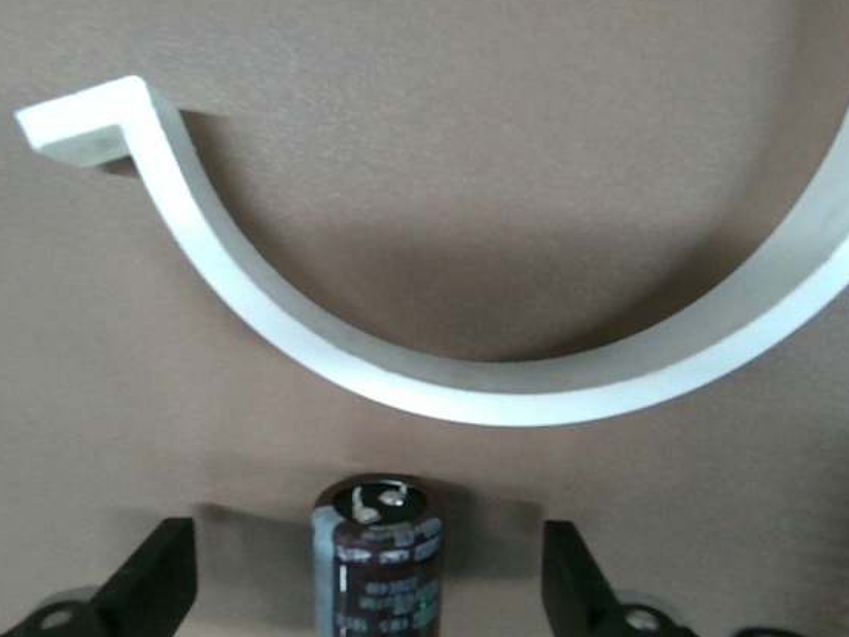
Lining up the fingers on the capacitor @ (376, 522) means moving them 4 millimetres right and 23 millimetres up.
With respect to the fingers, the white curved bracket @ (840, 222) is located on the right.
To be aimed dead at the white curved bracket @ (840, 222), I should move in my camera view up.
